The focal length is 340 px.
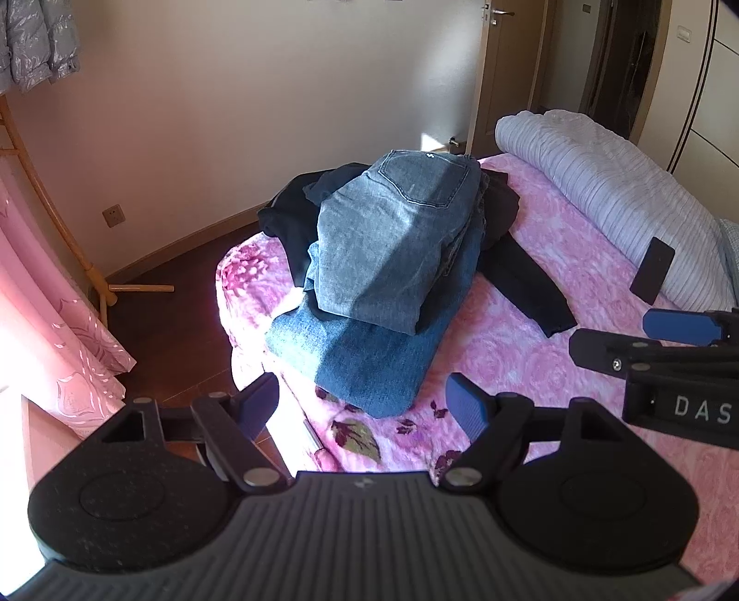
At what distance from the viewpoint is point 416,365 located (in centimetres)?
43.7

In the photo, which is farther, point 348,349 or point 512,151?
point 512,151

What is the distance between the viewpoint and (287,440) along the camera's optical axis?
0.477 metres

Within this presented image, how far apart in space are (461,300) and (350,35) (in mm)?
1271

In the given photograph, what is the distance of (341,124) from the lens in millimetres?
1411

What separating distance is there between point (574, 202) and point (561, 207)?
44 mm

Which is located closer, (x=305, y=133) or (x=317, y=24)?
(x=317, y=24)

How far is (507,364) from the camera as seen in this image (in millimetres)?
518

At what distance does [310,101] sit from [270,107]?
0.586 ft

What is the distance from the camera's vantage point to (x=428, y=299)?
479 millimetres

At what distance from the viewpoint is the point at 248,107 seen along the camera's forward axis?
110.6cm

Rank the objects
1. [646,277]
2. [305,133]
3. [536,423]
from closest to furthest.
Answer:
[536,423] < [646,277] < [305,133]

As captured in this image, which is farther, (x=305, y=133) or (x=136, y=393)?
(x=305, y=133)

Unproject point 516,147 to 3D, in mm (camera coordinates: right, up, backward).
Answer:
(458, 484, -903)

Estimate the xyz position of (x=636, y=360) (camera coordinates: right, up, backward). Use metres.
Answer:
(0.099, -0.020, -0.096)

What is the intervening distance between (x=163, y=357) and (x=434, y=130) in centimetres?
174.7

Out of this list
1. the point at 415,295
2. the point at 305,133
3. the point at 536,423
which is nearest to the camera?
the point at 536,423

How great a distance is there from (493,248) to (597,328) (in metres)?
0.274

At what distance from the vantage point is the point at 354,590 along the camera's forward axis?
0.122ft

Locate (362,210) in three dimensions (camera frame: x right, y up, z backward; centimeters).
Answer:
(-0.6, 14.7, -51.9)

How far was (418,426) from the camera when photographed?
0.448m

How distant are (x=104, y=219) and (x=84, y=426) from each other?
821 mm

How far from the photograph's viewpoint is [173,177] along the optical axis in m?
1.105
